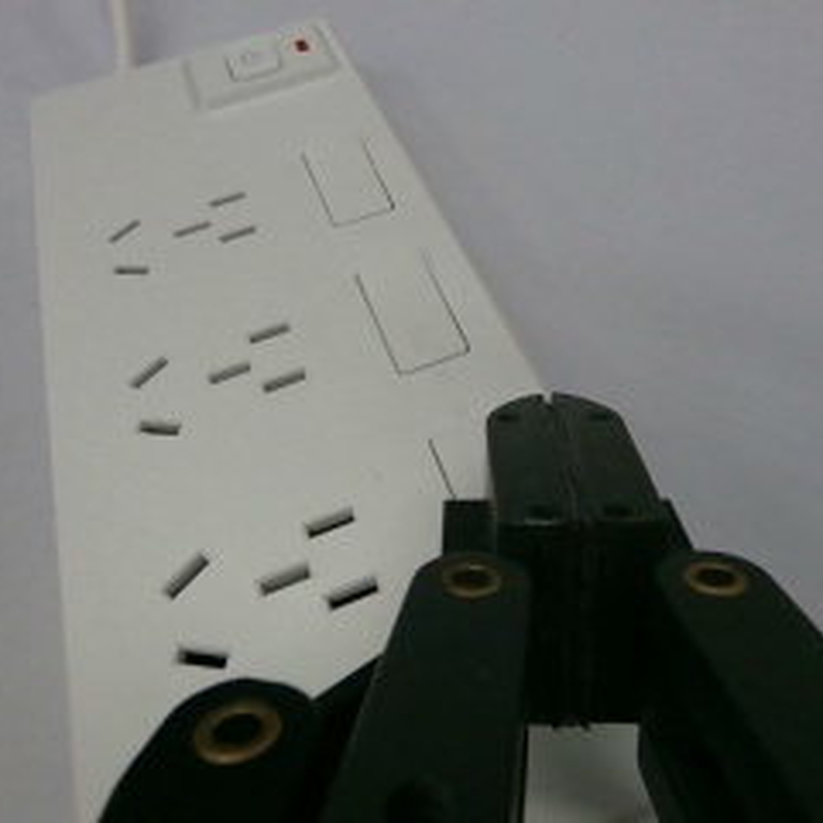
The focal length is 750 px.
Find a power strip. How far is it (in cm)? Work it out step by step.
Location: (282, 358)
Endpoints: (53, 430), (518, 396)
Size in the image = sqrt((518 - 53)^2 + (430 - 396)^2) = 466 px
Real size: about 8.4 cm
Distance from the camera = focal length * real size / size in the image = 750 * 8.4 / 466 = 13.5 cm
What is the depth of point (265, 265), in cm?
15.1
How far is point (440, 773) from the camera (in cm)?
5.0
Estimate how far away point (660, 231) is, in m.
0.18
